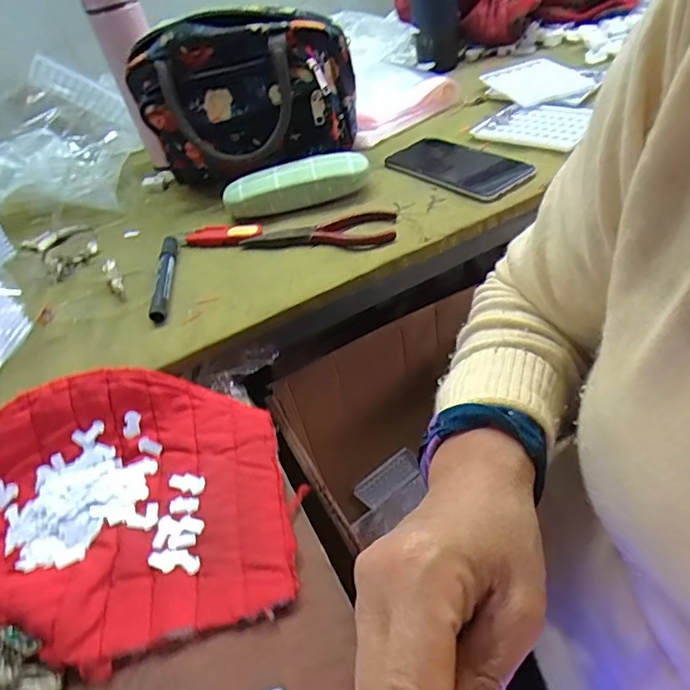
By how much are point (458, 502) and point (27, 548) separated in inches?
11.97

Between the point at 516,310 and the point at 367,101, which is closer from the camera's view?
the point at 516,310

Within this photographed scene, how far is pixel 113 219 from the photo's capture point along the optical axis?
660 mm

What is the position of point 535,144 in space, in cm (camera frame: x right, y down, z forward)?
(21.0, -22.2, 58.3)

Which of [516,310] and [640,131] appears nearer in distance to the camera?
[640,131]

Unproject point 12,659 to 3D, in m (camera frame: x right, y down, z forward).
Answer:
(-0.184, 0.174, 0.293)

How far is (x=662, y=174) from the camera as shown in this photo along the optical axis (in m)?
0.218

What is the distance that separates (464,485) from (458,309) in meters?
0.612

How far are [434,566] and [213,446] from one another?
0.825 ft

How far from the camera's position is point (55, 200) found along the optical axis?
0.702 meters

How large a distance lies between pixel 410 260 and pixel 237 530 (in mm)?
272

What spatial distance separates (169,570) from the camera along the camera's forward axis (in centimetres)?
32.9

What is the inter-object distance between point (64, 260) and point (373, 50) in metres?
0.576

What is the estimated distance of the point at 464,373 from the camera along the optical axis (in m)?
0.323

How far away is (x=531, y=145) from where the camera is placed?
1.909ft

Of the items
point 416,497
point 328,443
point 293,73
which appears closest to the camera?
point 293,73

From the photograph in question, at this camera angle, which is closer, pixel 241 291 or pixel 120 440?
pixel 120 440

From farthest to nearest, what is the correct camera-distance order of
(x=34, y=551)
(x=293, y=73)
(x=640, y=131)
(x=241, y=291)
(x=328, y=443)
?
(x=328, y=443), (x=293, y=73), (x=241, y=291), (x=34, y=551), (x=640, y=131)

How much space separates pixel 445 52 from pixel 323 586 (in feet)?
2.700

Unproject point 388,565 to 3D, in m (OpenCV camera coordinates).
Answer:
(0.015, 0.077, 0.184)

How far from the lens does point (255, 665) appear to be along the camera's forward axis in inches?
11.18

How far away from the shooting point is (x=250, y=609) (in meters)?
0.301

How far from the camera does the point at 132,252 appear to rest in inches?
23.33
